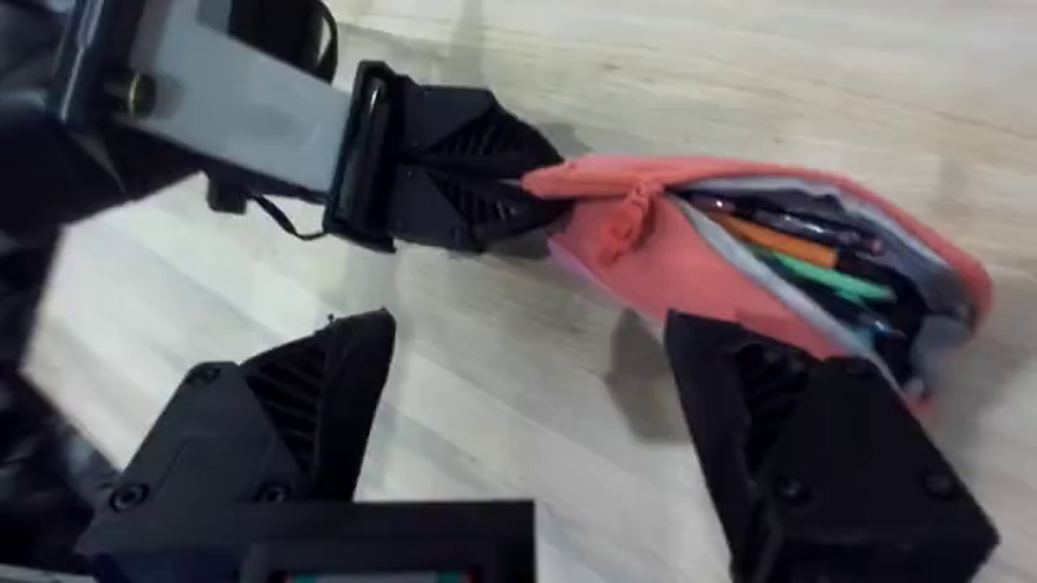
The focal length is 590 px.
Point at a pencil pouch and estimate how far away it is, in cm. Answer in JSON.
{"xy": [689, 248], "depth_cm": 28.1}
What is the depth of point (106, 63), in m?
0.248
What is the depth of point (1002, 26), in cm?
28.9
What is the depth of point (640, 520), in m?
0.360
